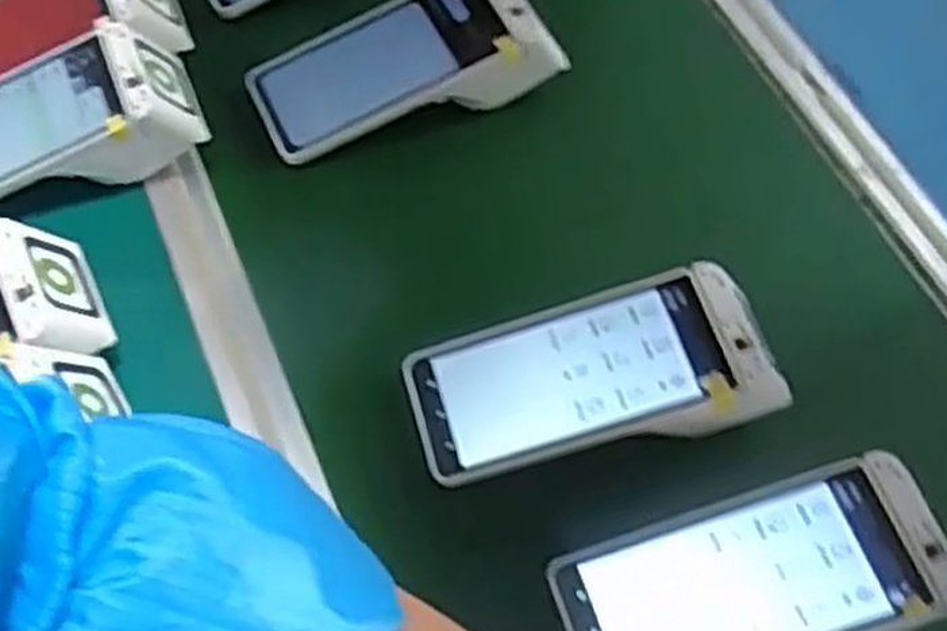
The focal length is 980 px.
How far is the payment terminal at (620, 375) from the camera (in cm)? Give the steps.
Endpoints: (419, 438), (760, 329)
True span ≈ 20.0 cm
Span in pixels = sqrt((760 - 419)^2 + (438 - 329)^2) = 358 px
Depth = focal length * true span / span in pixels = 980 * 20.0 / 358 = 54.7 cm
